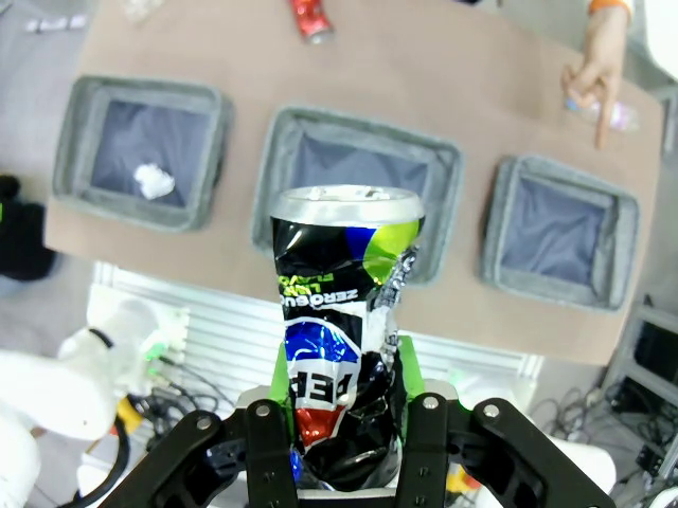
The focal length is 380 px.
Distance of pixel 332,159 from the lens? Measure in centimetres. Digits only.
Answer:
59.6
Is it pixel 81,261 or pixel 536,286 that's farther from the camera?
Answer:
pixel 81,261
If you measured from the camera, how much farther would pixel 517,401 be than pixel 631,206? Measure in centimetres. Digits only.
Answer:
25.9
